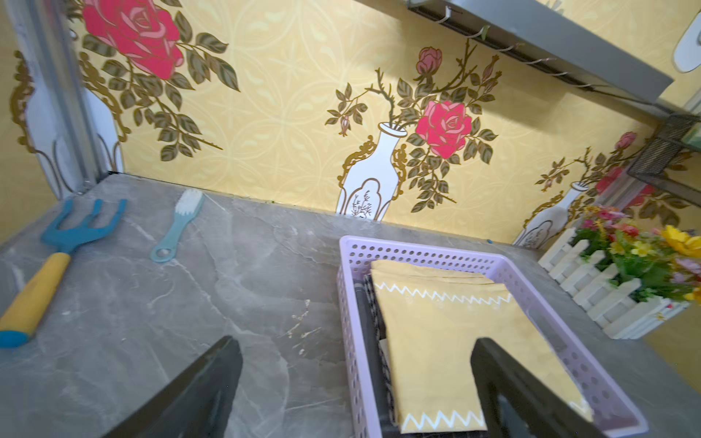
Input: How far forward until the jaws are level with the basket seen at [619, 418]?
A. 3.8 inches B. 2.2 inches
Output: A
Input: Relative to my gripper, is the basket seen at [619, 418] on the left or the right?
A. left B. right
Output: B
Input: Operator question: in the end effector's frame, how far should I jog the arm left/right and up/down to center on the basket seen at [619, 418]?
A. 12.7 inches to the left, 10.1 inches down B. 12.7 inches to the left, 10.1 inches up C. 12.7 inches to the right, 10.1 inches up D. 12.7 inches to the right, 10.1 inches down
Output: D
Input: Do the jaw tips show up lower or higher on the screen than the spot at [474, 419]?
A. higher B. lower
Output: A
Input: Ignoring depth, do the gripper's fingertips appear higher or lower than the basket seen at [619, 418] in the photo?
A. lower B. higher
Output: B
